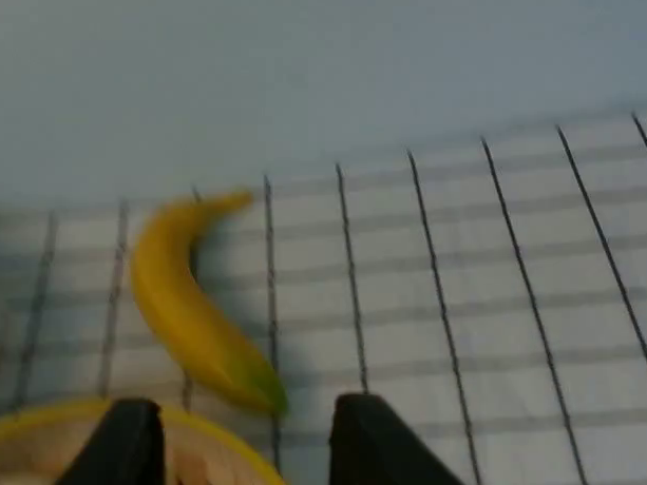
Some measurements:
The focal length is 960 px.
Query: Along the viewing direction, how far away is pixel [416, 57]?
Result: Somewhere near 57.5 cm.
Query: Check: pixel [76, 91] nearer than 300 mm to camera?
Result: no
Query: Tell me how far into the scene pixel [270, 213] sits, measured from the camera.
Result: It's roughly 60.2 cm from the lens.
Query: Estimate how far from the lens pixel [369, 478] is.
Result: It's 9.7 cm away.
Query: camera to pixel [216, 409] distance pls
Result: About 50.6 cm.
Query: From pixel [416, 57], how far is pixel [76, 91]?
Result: Close to 20.3 cm.
